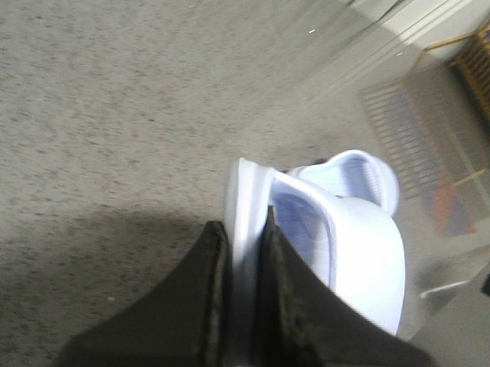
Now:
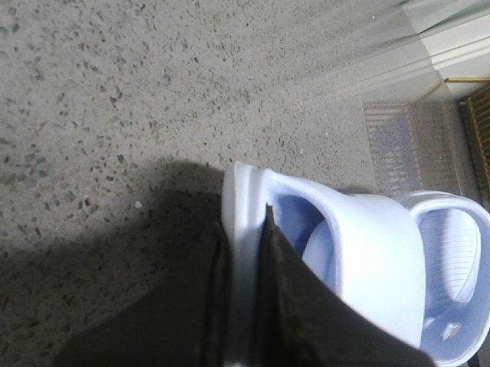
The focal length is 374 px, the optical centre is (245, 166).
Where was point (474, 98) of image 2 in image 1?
[462, 55]
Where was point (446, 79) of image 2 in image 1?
[426, 48]
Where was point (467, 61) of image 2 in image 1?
[438, 27]
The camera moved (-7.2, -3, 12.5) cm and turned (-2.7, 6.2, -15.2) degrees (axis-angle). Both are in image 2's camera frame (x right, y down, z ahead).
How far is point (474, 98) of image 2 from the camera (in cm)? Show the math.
Match in image 1: (462, 55)
Lens distortion: small
With the camera's turn undone = (462, 55) rotated by (2.7, -6.2, 15.2) degrees = (436, 96)
Shift in x = 436 - 474 = -38 px
Pixels from centre = 436 - 245 = 191 px
Depth = (focal length * move right - pixels from centre * move ahead) / shift = (374 * (-7.2) - 191 * 12.5) / (-38) = (-2692.8 - 2387.5) / (-38) = -5080.3 / (-38) = 133.7 cm
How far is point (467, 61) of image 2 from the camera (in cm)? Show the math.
Match in image 1: (438, 27)
Lens distortion: small
With the camera's turn undone = (438, 27) rotated by (2.7, -6.2, 15.2) degrees = (422, 63)
Shift in x = 422 - 467 = -45 px
Pixels from centre = 422 - 245 = 177 px
Depth = (focal length * move right - pixels from centre * move ahead) / shift = (374 * (-7.2) - 177 * 12.5) / (-45) = (-2692.8 - 2212.5) / (-45) = -4905.3 / (-45) = 109.0 cm
